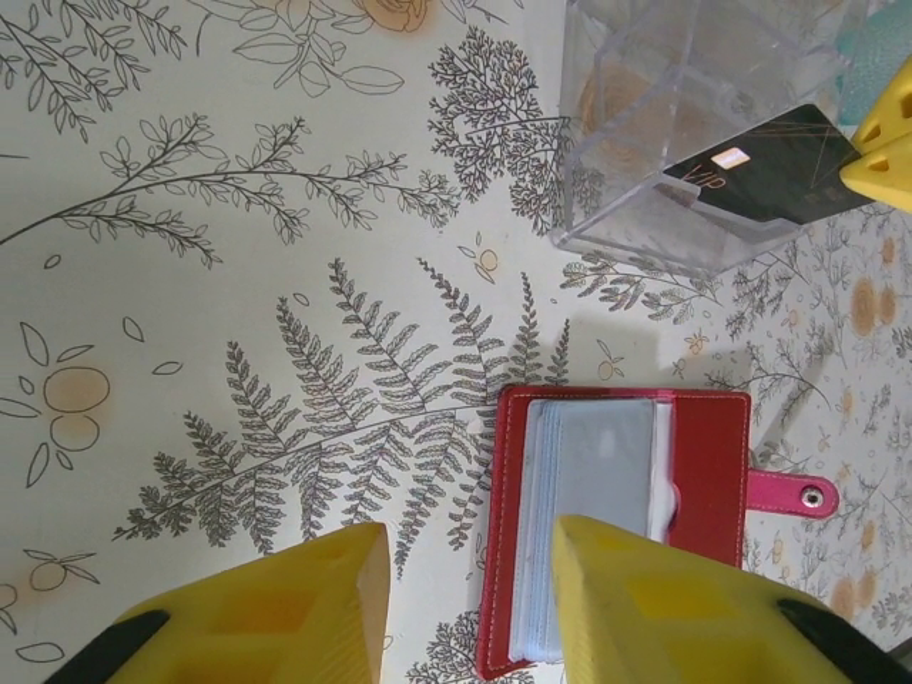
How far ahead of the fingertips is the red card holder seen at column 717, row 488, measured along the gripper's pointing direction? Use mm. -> 139 mm.
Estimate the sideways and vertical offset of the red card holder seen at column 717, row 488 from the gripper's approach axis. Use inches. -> 4.8 in to the right, then 4.2 in down.
